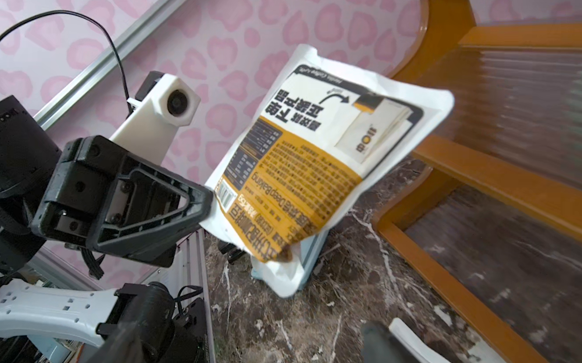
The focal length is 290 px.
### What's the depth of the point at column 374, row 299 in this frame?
36.5 centimetres

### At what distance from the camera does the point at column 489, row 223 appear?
35.5 centimetres

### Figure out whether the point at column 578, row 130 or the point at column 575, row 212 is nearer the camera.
The point at column 575, row 212

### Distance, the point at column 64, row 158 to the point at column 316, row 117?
15.2 centimetres

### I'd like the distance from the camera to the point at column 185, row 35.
55.0 centimetres

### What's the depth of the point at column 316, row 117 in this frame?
14.7 centimetres

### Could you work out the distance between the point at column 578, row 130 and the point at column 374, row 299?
24.2 centimetres

